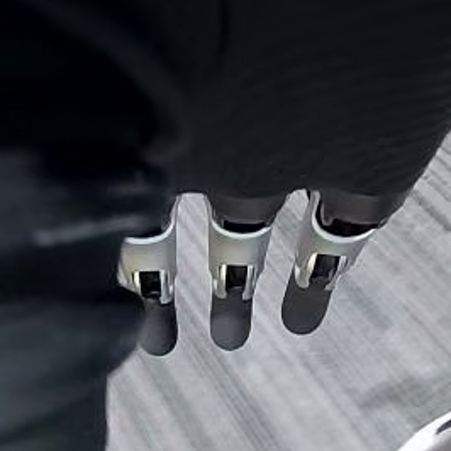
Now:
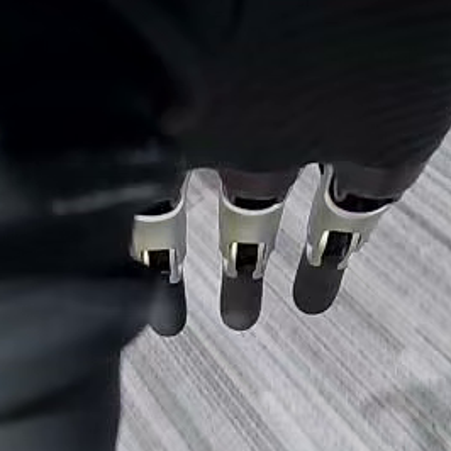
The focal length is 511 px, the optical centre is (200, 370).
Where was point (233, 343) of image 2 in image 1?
hidden
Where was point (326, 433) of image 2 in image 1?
[308, 404]
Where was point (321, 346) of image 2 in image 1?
hidden
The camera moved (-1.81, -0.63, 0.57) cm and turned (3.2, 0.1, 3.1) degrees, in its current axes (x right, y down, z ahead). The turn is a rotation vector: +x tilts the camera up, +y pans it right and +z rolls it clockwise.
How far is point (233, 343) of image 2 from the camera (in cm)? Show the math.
In image 1: hidden, so can't triangulate
Depth ≈ 68.3 cm
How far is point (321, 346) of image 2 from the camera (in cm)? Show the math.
In image 1: hidden, so can't triangulate
Depth ≈ 63.2 cm
